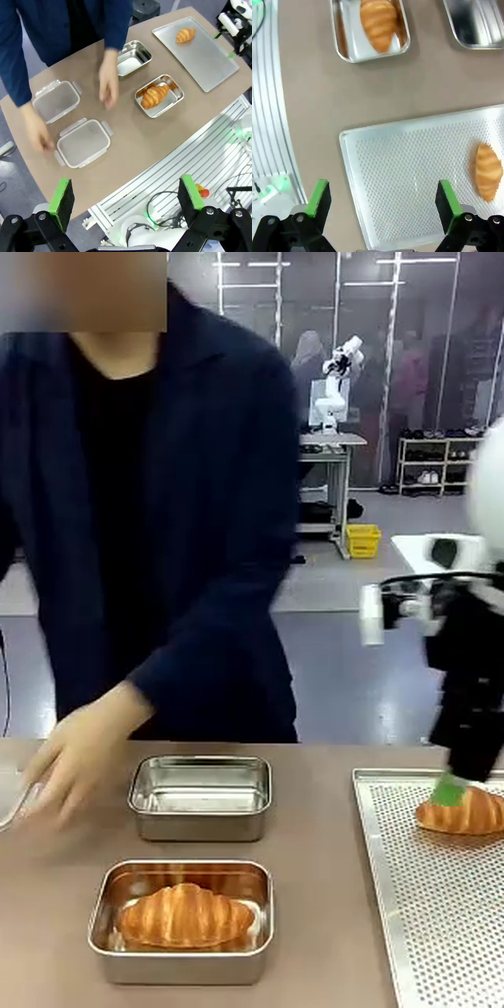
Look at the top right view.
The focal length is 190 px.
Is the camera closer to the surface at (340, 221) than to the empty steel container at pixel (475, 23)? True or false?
False

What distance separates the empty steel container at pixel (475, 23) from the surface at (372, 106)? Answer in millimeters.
297 mm

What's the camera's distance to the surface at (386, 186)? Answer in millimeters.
386 mm

